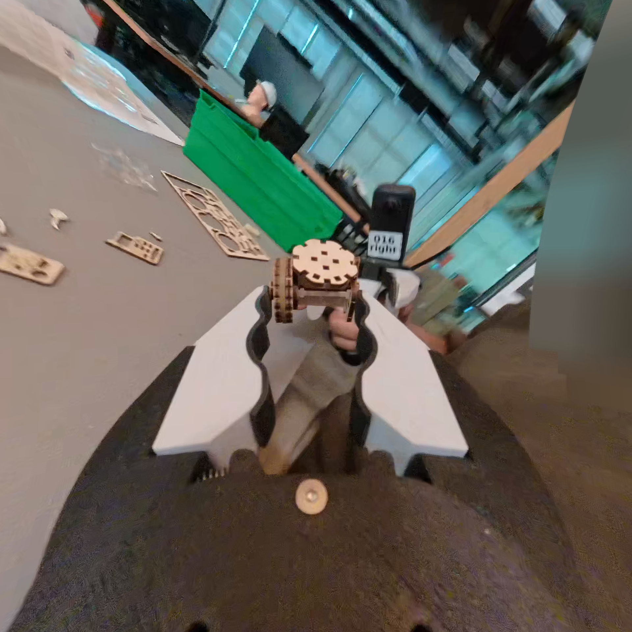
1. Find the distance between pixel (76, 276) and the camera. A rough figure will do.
Close to 0.17 m.
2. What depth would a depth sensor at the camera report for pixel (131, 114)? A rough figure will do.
The depth is 0.44 m.
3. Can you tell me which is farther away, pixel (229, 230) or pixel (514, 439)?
Pixel (229, 230) sits farther back.
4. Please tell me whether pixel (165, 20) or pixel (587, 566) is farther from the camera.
I think pixel (165, 20).
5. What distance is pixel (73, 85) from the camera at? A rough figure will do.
Its depth is about 0.37 m.
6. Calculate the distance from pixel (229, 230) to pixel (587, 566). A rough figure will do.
Around 0.43 m, point to point.
